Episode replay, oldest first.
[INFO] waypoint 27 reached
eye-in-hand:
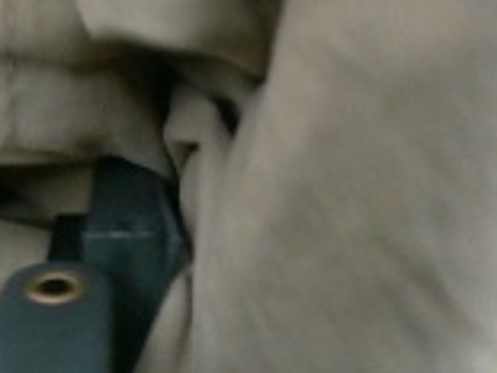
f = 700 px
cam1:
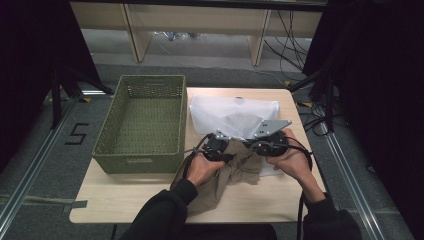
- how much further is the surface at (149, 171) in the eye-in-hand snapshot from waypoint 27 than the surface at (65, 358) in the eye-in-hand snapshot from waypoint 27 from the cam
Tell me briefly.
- 26 mm behind.
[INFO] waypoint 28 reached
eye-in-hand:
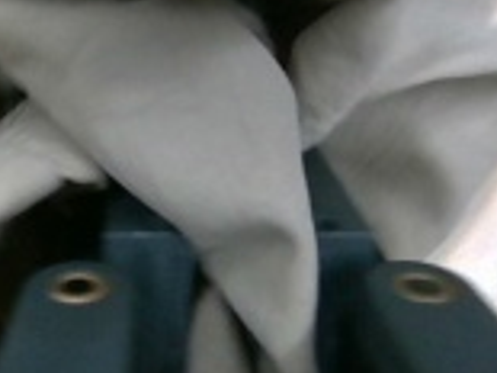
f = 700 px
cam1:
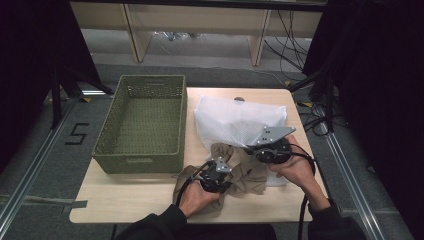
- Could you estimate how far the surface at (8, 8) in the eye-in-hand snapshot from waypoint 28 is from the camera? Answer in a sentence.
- I'd say 76 mm.
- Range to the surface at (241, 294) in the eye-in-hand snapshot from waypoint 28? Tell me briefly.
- 78 mm or so.
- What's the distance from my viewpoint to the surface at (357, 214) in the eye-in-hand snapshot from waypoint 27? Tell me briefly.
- Approximately 60 mm.
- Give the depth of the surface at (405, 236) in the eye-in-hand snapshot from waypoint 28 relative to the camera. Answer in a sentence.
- It's roughly 119 mm from the lens.
